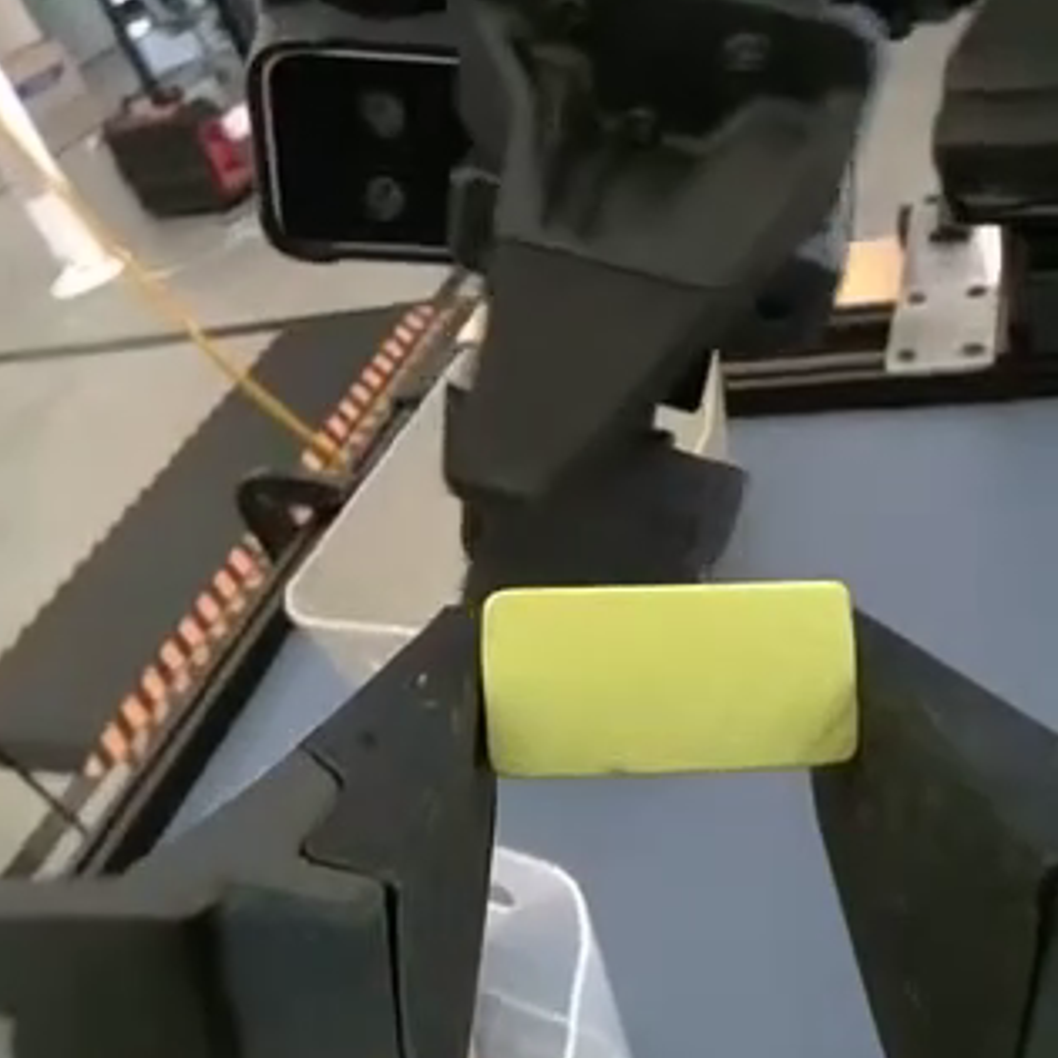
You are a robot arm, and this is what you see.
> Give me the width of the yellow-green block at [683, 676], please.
around 0.6 in
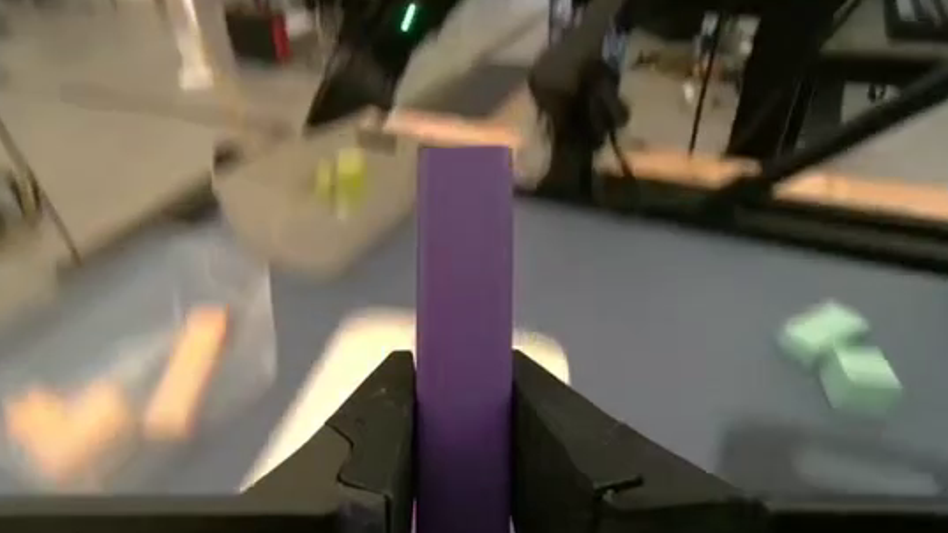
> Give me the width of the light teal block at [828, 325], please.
around 1.4 in
